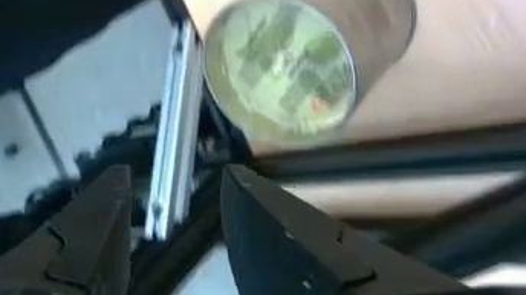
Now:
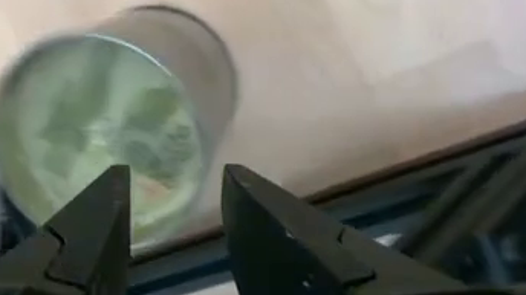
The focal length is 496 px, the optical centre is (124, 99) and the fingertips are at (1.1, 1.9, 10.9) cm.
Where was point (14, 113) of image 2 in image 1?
[220, 37]
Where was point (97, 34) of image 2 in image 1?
out of view
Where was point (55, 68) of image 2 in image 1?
[253, 11]
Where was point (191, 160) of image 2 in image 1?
[348, 90]
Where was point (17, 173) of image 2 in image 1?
[219, 78]
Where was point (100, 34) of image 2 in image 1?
out of view
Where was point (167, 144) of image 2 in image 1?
[332, 76]
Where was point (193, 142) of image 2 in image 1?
[350, 79]
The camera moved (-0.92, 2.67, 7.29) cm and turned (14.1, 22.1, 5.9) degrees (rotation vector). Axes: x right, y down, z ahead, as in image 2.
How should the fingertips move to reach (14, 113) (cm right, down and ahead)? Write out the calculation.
Match in image 1: (220, 37)
Lens distortion: small
Without the rotation = (220, 37) rotated by (-14.1, -22.1, -5.9) degrees = (25, 161)
Parallax in y = 161 − 113 = 48 px
Pixels from centre = 161 − 99 = 62 px
Depth = (focal length × move down − pixels from centre × move ahead) ÷ parallax = (496 × 2.67 − 62 × 7.29) ÷ 48 = (1324.32 − 451.98) ÷ 48 = 872.34 ÷ 48 = 18.2 cm
Right of the camera = (x − centre x) × depth ÷ focal length = (14 − 124) × 18.2 ÷ 496 = -4.0 cm
Down from the camera = (y − centre y) × depth ÷ focal length = (113 − 99) × 18.2 ÷ 496 = 0.5 cm
From the fingertips = (right, down, depth) − fingertips = (-4.0, 0.5, 18.2) − (1.1, 1.9, 10.9) = (-5.1, -1.4, 7.3) cm
Is that point where the fingertips would close? no
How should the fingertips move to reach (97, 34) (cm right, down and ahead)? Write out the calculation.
Match in image 1: out of view, so can't triangulate
Depth ≈ 15.8 cm
Right of the camera = (x − centre x) × depth ÷ focal length = (97 − 124) × 15.8 ÷ 496 = -0.9 cm
Down from the camera = (y − centre y) × depth ÷ focal length = (34 − 99) × 15.8 ÷ 496 = -2.1 cm
From the fingertips = (right, down, depth) − fingertips = (-0.9, -2.1, 15.8) − (1.1, 1.9, 10.9) = (-2.0, -4.0, 4.9) cm
Is that point where the fingertips would close? no
